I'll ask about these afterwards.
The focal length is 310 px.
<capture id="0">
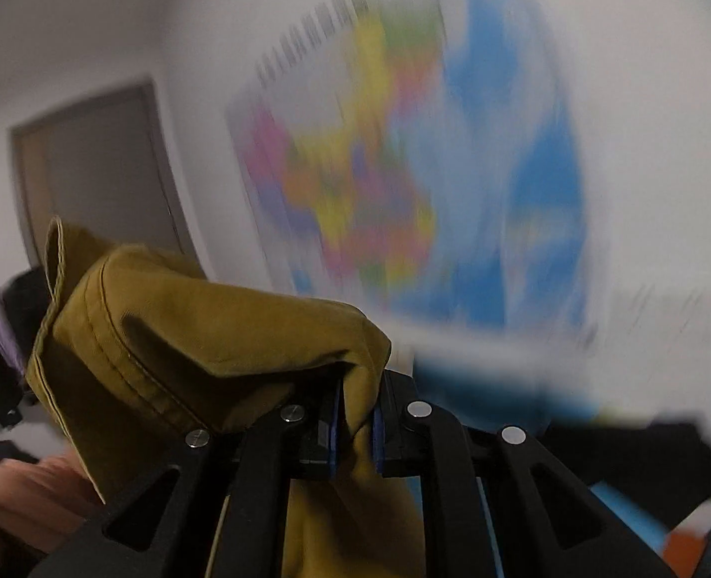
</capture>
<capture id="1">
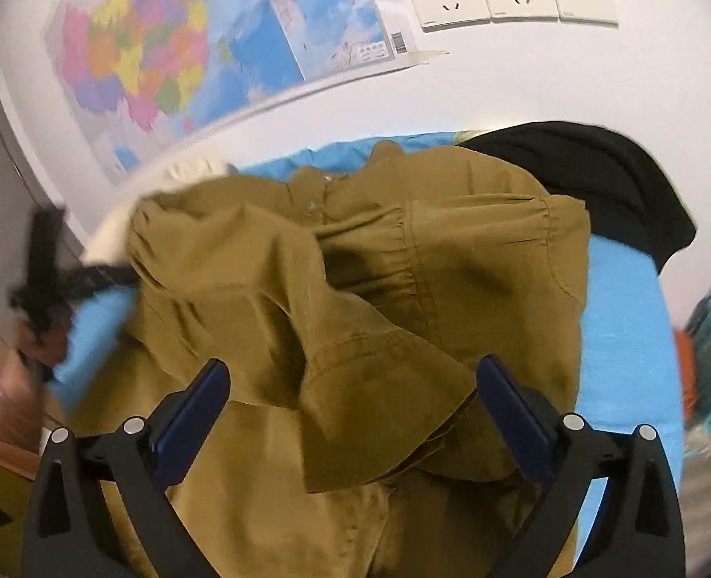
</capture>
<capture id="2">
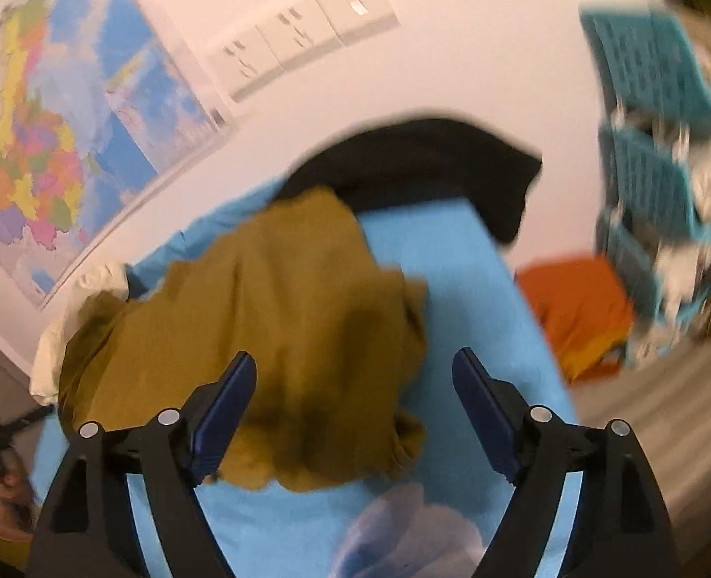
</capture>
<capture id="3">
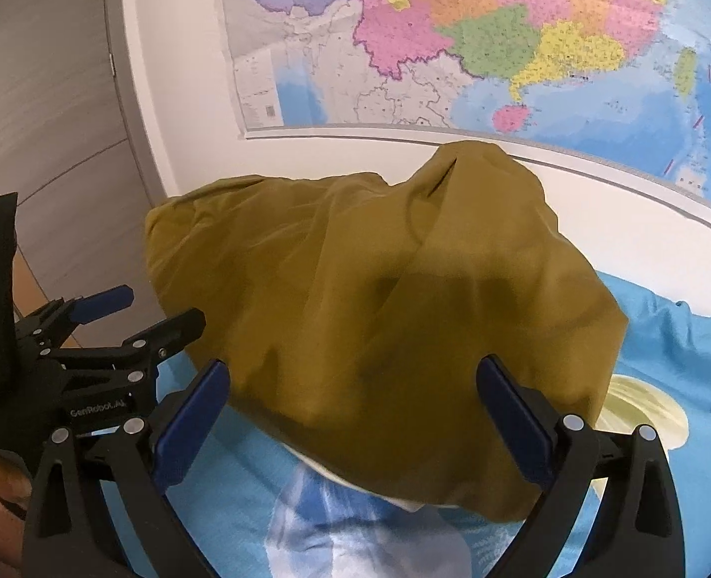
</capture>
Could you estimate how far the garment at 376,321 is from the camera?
14.6 cm

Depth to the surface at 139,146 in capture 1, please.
56.0 cm

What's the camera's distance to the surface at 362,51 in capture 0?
40.5 cm

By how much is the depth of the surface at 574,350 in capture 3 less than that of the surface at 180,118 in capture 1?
36.2 cm

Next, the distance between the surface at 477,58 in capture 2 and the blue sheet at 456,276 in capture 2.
37.0 cm

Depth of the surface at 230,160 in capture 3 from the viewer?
68.3 cm

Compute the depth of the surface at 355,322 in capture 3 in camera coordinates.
14.8 cm

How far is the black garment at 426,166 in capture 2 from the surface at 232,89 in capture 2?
31.2 cm

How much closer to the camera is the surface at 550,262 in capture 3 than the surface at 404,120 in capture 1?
24.4 cm

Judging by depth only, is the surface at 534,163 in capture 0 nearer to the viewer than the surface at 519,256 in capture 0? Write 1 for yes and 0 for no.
1

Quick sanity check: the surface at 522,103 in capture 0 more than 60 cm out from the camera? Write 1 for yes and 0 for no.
0

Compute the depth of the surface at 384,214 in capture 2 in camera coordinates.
31.4 cm

